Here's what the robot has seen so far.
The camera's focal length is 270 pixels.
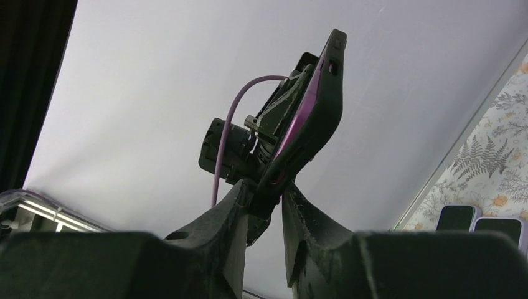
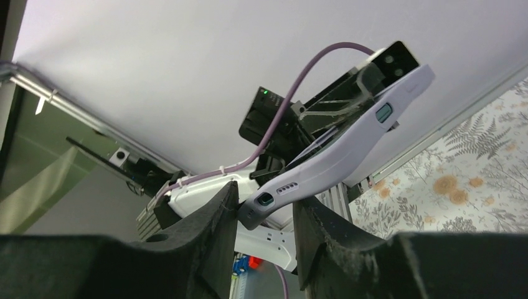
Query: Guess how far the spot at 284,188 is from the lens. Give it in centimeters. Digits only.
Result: 12.1
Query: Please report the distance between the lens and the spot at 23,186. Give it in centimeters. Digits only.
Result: 314.8
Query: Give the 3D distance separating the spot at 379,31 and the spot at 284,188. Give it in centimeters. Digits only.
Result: 59.9
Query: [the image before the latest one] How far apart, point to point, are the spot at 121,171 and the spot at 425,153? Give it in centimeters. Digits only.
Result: 80.2
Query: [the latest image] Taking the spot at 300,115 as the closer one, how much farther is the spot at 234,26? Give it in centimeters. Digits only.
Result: 35.9
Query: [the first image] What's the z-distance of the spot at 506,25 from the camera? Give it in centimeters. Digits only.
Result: 59.8
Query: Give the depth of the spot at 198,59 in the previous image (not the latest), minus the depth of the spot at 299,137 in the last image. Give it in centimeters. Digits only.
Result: 30.5
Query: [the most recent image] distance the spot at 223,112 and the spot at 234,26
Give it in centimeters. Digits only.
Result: 22.0
